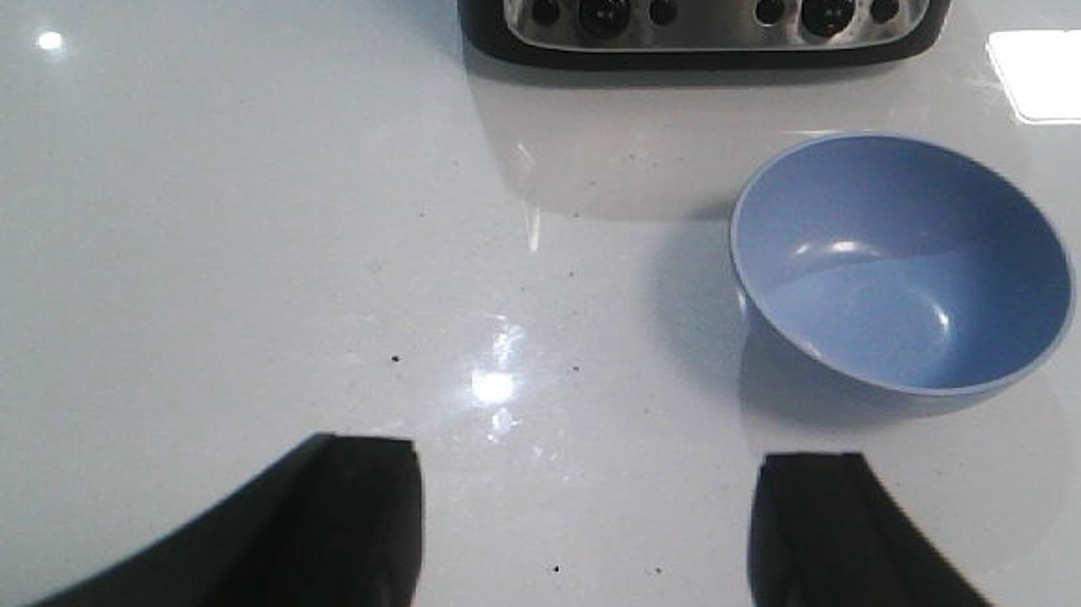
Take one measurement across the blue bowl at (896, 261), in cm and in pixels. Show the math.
Physical size ≈ 13.5 cm
Opposite edges: (766, 163), (1037, 366)
Size in the image = √((1037 - 766)² + (366 - 163)²) = 339 px
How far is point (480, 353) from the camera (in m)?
0.400
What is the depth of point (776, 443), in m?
0.377
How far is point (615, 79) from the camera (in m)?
0.512
